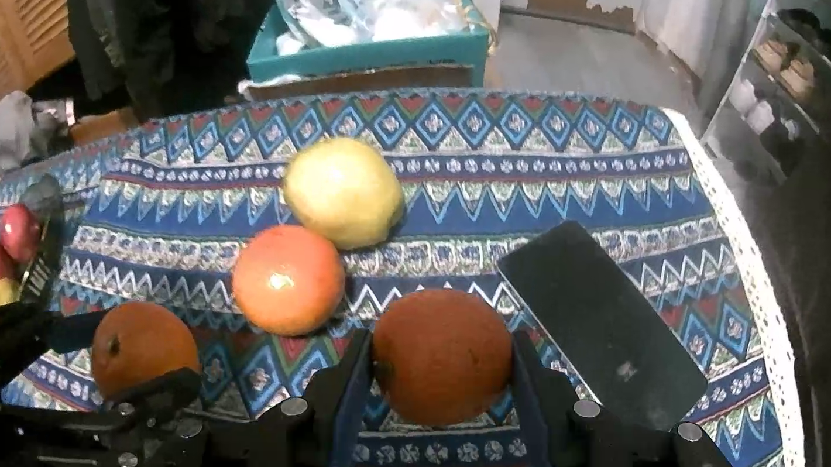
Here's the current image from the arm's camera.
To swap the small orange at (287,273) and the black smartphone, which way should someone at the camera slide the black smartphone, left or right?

Left

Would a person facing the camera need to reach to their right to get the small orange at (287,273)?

Yes

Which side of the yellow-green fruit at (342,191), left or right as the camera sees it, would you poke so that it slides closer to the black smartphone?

Left

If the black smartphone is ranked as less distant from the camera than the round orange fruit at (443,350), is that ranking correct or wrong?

Wrong

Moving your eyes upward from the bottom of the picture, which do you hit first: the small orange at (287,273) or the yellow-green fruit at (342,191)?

The small orange

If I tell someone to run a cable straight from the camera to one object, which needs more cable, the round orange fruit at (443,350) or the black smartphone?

The black smartphone

